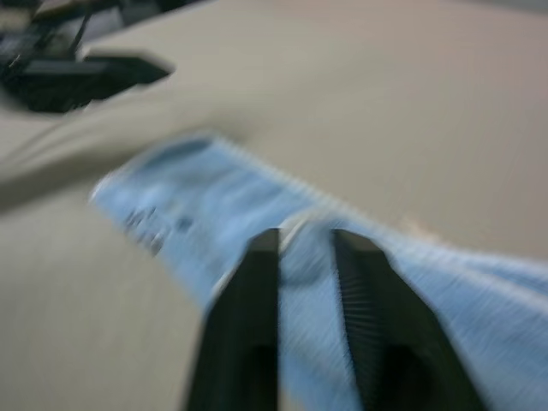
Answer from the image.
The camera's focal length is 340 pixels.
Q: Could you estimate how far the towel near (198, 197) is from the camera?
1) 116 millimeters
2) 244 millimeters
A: 2)
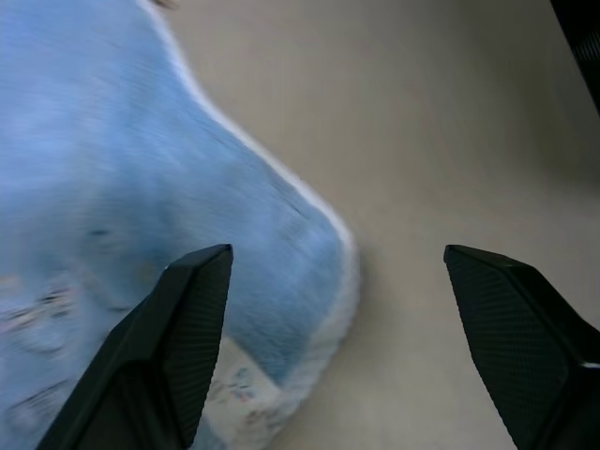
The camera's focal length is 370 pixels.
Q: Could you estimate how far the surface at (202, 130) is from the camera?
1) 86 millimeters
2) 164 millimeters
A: 2)
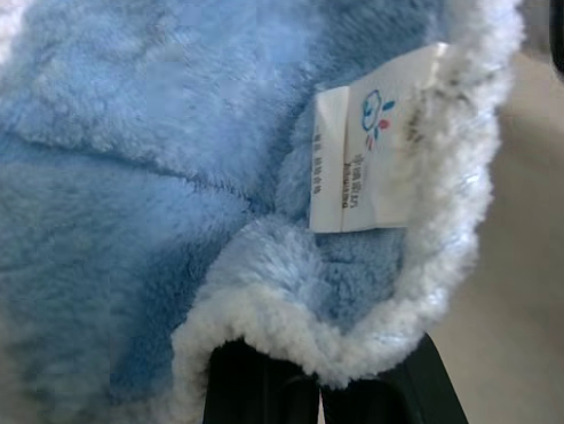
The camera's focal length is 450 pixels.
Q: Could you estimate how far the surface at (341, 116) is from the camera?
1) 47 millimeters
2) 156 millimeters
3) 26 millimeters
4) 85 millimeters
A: 4)
